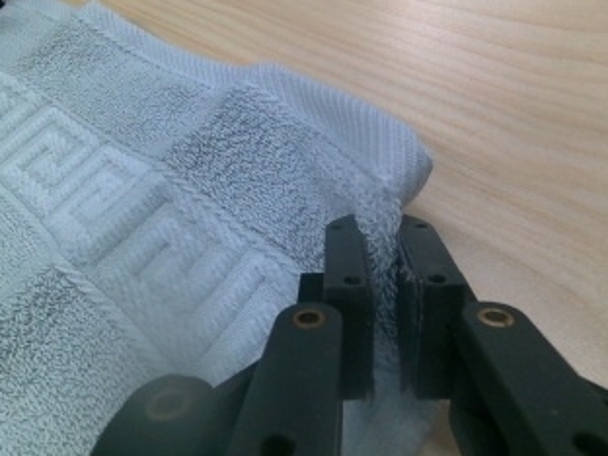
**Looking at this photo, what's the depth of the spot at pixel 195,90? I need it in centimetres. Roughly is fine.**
approx. 18 centimetres

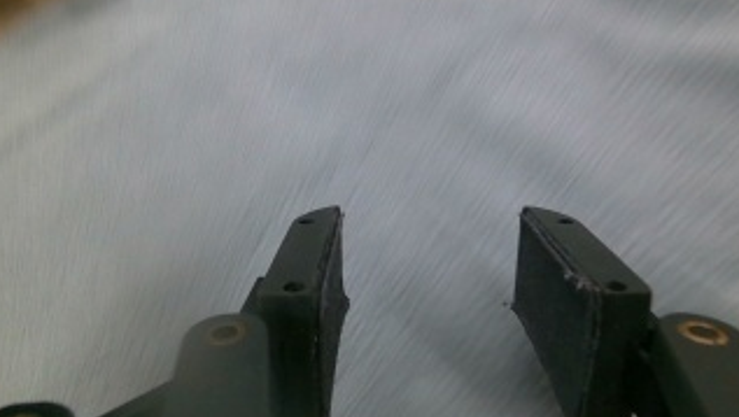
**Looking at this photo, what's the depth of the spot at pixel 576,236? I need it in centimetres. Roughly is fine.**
approx. 9 centimetres

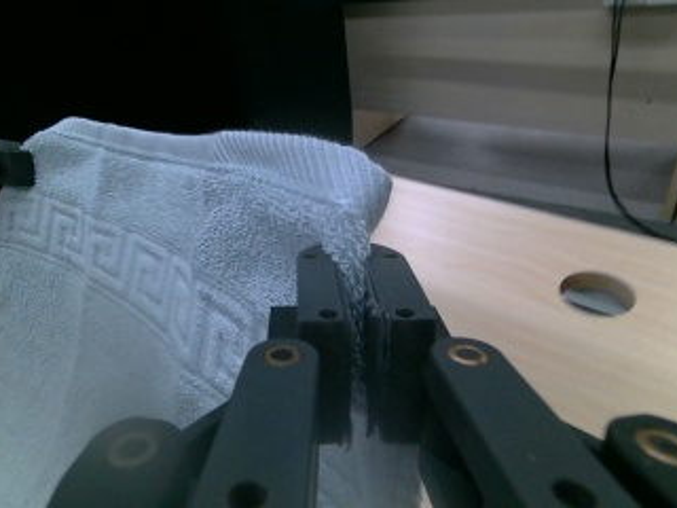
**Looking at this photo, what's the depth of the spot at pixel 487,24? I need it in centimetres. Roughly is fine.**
approx. 136 centimetres

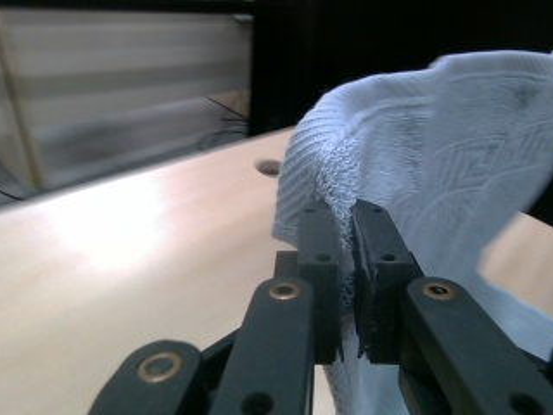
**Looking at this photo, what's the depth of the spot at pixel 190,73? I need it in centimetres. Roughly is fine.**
approx. 176 centimetres

